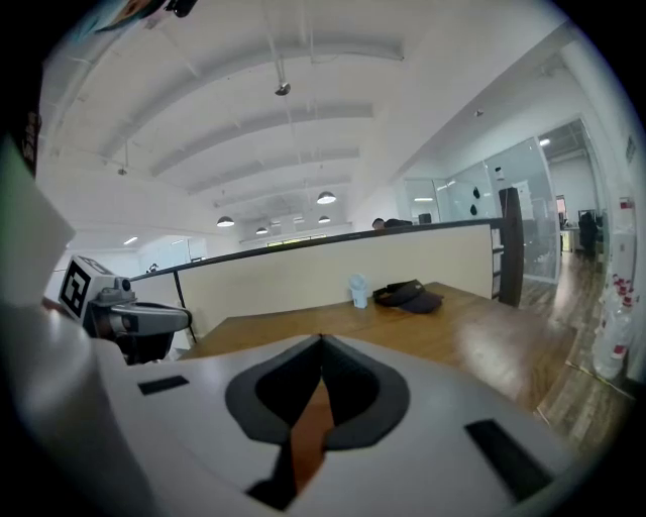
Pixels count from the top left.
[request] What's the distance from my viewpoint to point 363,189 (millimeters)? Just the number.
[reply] 4213
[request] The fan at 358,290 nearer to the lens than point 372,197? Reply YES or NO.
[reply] YES
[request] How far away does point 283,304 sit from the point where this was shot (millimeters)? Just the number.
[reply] 617
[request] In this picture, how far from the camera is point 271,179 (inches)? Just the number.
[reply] 161.3
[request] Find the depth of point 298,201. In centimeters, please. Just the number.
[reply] 549.5
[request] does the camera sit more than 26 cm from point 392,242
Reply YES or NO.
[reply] YES
